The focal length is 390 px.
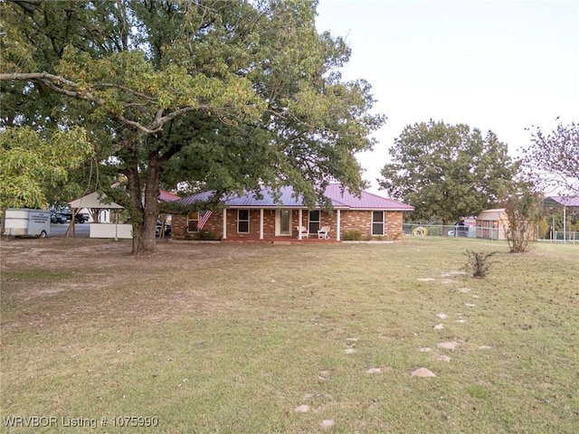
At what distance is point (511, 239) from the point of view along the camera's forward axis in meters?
16.7

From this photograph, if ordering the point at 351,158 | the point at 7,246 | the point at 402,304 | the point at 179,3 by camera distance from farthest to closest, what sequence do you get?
the point at 7,246 → the point at 351,158 → the point at 179,3 → the point at 402,304

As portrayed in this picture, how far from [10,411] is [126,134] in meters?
8.13

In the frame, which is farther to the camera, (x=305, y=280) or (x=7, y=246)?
(x=7, y=246)

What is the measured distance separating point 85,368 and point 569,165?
1218 centimetres

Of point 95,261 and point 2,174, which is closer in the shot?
point 2,174

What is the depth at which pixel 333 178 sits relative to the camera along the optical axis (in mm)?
16594

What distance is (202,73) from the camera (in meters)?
8.51

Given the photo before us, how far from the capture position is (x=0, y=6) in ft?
25.8

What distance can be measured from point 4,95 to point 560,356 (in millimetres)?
13216

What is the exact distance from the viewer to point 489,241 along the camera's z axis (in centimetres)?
2759

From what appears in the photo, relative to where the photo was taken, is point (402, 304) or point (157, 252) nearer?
point (402, 304)

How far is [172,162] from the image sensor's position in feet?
50.8

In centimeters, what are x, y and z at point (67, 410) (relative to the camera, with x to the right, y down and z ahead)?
(-177, 155, 313)

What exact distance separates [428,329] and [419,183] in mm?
38521

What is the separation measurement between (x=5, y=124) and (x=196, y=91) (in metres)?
7.36

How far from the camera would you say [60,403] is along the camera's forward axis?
324cm

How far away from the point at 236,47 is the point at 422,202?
34.3m

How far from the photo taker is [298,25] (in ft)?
34.2

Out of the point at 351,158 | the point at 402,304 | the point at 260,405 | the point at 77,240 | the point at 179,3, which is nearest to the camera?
the point at 260,405

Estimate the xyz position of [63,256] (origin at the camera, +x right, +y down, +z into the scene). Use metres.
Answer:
(-8.62, 1.50, 14.98)

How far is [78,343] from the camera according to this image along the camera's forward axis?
15.7ft

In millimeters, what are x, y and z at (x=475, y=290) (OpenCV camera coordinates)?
(3868, 1534, 8164)
